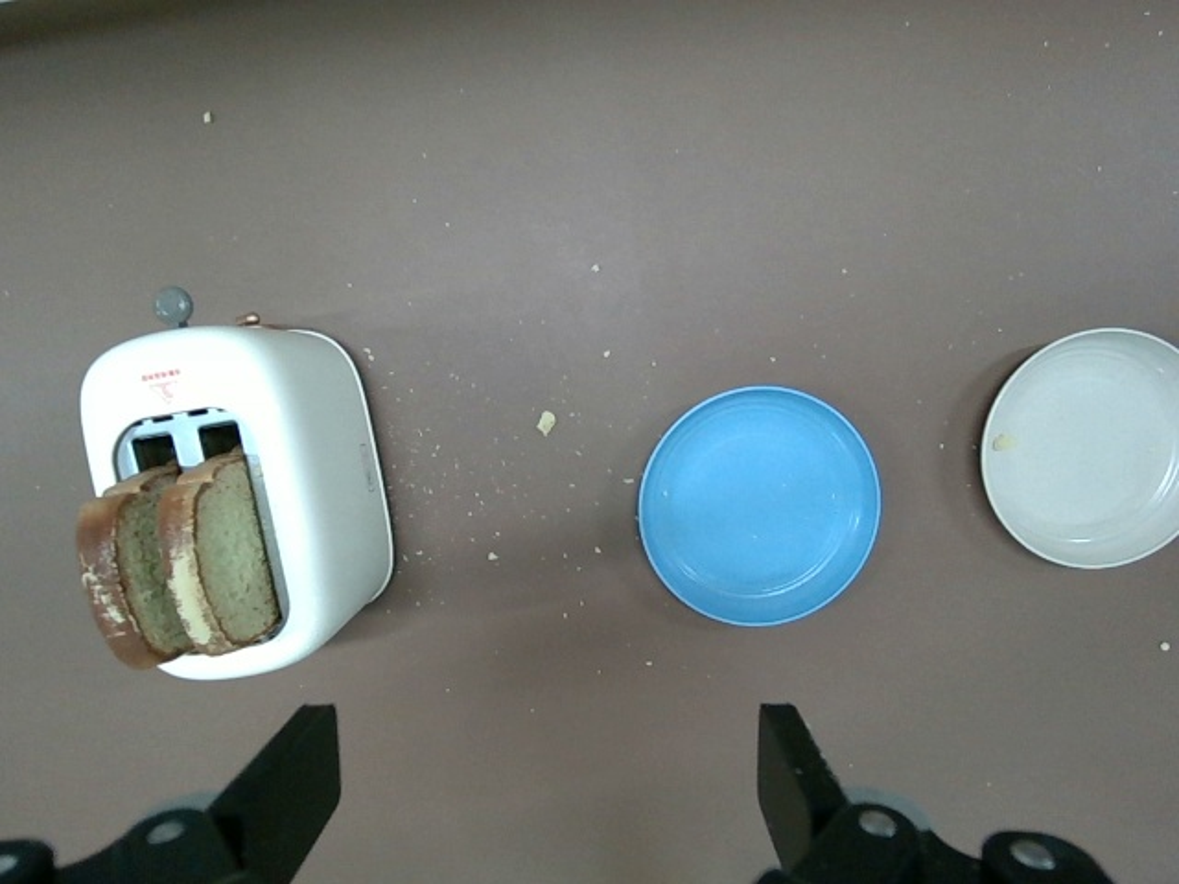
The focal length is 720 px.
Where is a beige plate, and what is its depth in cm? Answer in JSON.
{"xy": [1085, 450], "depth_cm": 59.1}
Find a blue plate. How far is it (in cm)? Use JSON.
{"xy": [758, 501], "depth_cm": 59.8}
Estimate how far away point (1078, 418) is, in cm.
58.6
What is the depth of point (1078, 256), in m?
0.585
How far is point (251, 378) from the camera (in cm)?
42.9
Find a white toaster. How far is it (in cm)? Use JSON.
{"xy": [315, 461], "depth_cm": 46.0}
